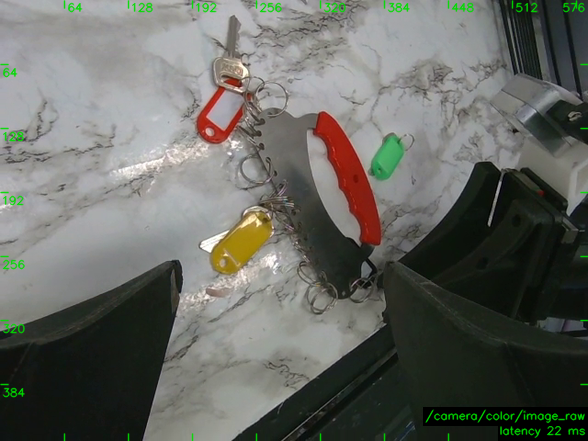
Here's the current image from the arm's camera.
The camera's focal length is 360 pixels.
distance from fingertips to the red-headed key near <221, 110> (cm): 13.2
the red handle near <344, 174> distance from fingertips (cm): 15.6
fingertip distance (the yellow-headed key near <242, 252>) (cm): 8.7
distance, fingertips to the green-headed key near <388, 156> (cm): 20.6
